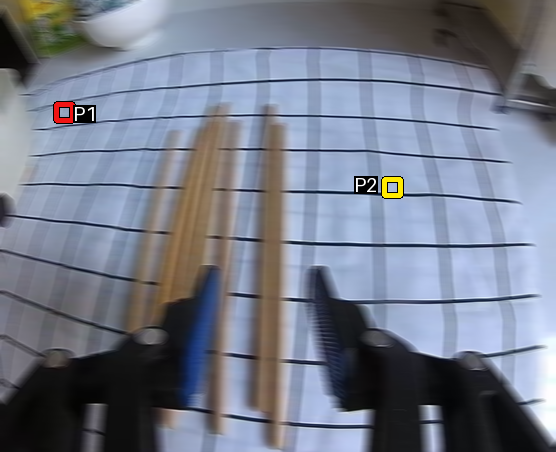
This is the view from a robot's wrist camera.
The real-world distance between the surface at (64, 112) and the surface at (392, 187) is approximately 368 millimeters.
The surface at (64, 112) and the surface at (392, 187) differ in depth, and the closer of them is the surface at (392, 187).
